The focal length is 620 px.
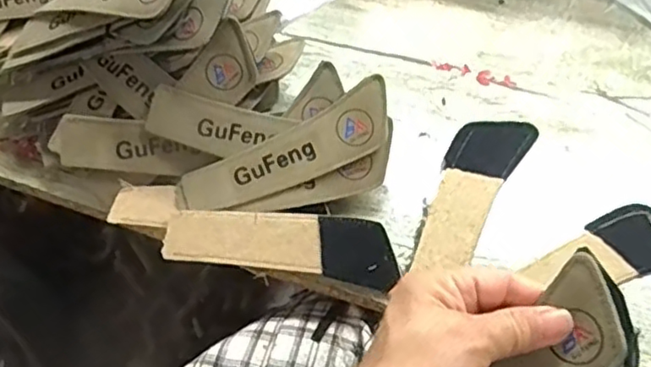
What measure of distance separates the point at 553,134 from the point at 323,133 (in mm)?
179

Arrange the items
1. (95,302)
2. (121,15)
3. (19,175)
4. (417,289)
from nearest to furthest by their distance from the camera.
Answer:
(417,289) → (121,15) → (19,175) → (95,302)

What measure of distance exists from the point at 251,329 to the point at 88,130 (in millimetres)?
178

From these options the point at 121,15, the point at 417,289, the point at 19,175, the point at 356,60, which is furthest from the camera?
the point at 356,60

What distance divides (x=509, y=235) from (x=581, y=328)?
0.463 feet

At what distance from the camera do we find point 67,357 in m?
0.82

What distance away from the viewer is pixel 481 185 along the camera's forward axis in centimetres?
44.8

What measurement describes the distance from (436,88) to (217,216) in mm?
210

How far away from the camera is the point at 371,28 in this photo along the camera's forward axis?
1.828 ft

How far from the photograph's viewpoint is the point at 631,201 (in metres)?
0.44

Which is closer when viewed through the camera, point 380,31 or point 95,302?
point 380,31

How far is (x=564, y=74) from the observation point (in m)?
0.51

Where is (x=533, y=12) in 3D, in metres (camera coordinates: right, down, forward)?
(0.186, -0.153, 0.555)

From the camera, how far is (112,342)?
33.19 inches

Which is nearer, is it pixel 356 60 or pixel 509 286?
pixel 509 286

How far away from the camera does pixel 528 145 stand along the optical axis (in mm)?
466

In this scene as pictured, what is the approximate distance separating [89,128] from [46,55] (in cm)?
6.6

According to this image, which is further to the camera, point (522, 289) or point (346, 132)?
point (346, 132)

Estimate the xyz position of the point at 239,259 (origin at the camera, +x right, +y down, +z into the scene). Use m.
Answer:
(-0.056, 0.050, 0.408)

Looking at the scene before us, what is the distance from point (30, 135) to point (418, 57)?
323mm

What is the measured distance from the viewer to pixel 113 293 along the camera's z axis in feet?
2.83

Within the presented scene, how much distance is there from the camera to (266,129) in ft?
1.45

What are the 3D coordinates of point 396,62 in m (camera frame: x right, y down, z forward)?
(0.061, -0.104, 0.530)
